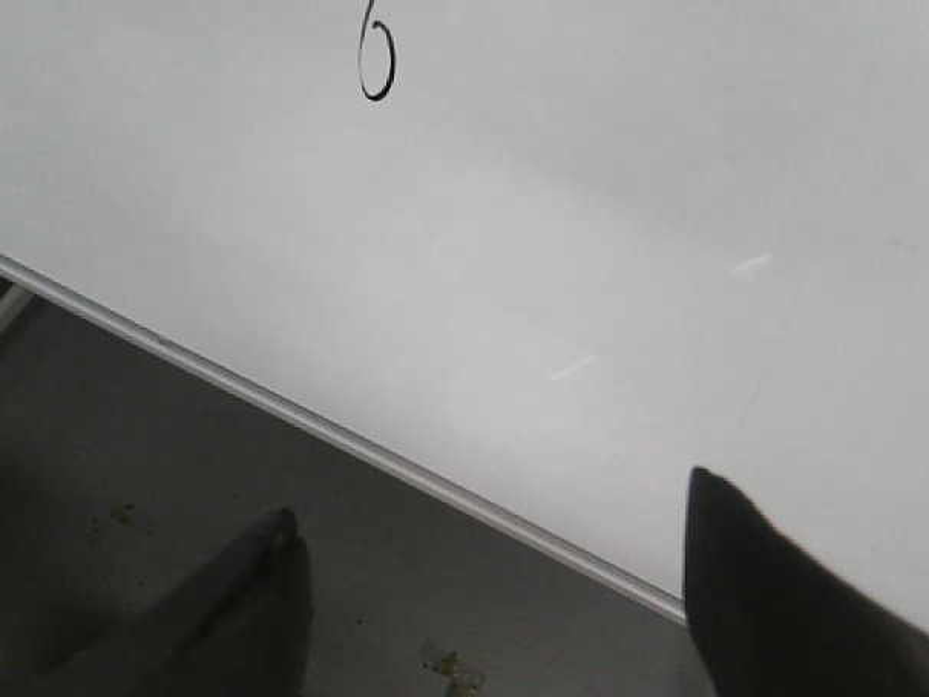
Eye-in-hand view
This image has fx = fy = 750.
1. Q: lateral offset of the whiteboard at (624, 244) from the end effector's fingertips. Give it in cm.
right by 6.5 centimeters
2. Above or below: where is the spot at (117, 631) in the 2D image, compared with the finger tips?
below
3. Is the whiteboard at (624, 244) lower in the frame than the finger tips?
no
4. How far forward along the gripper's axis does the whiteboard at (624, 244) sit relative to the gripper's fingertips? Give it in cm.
25.6 centimeters
